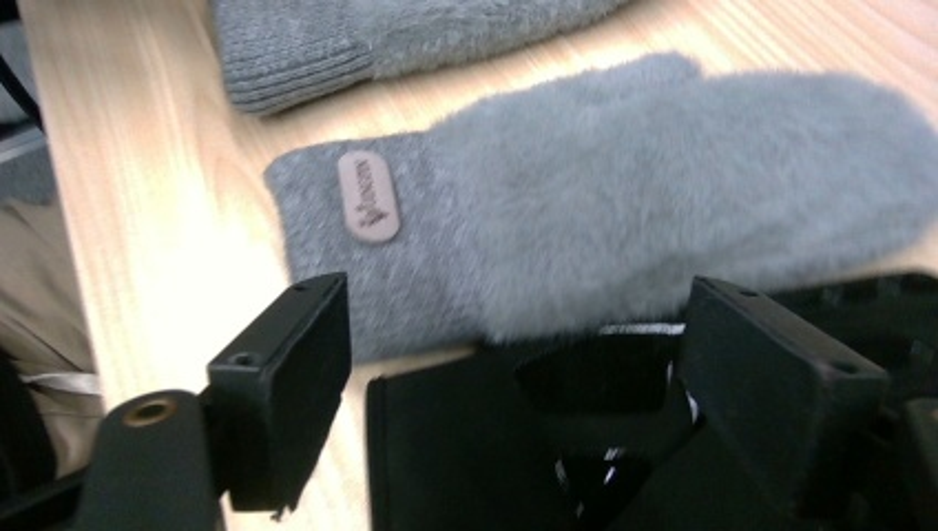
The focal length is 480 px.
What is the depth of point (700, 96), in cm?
17.1
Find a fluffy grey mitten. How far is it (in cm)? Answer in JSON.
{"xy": [616, 182], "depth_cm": 15.5}
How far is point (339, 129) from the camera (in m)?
0.213
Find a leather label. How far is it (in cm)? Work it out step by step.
Pixel: (370, 200)
Opposite edges: (344, 200), (394, 192)
Span in the image = √((394 - 344)² + (200 - 192)²) = 51 px
Physical span ≈ 1.6 cm
Distance from the camera = focal length · physical span / span in the image = 480 · 1.6 / 51 = 15.1 cm
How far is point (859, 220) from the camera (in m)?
0.154
